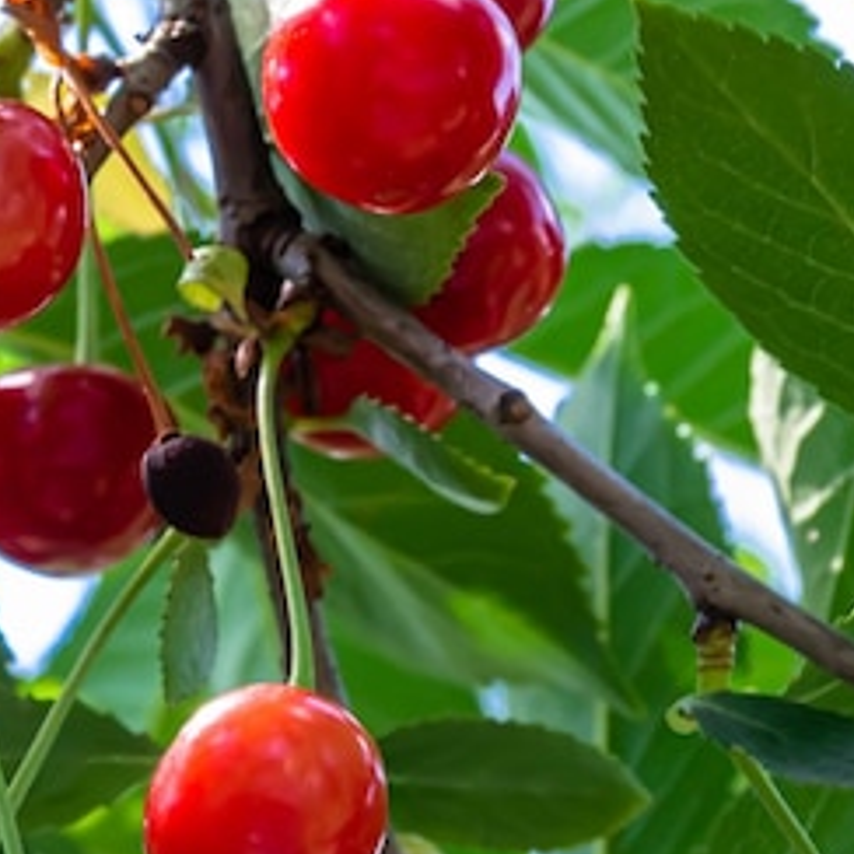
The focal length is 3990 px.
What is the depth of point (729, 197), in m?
0.307
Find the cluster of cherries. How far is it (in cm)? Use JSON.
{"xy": [418, 124], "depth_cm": 30.0}
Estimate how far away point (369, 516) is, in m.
0.388
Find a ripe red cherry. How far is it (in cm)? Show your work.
Position in the image: (390, 89)
Opposite edges: (264, 103), (519, 71)
Size in pixels = √((519 − 264)² + (103 − 71)²) = 257 px
Physical size ≈ 1.9 cm
Distance from the camera = focal length × physical size / size in pixels = 3990 × 1.9 / 257 = 29.5 cm
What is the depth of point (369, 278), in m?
0.328
